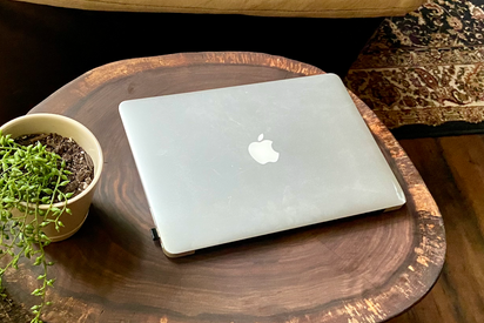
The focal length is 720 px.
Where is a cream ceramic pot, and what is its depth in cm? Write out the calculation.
Position in the image: (83, 142)
Edges: (47, 114), (81, 226)
Size in the image = sqrt((81 - 47)^2 + (226 - 114)^2) = 117 px
Physical size ≈ 14.8 cm
Depth = focal length * physical size / size in the image = 720 * 14.8 / 117 = 91.1 cm
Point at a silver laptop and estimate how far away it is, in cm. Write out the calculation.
Position in the image: (255, 161)
Edges: (138, 163), (382, 156)
Size in the image = sqrt((382 - 138)^2 + (163 - 156)^2) = 244 px
Physical size ≈ 34.6 cm
Depth = focal length * physical size / size in the image = 720 * 34.6 / 244 = 102.1 cm
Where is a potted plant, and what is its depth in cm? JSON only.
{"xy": [7, 213], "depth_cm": 82.6}
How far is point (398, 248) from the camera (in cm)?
100.6
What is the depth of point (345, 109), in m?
1.095
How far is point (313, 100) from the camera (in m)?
1.094
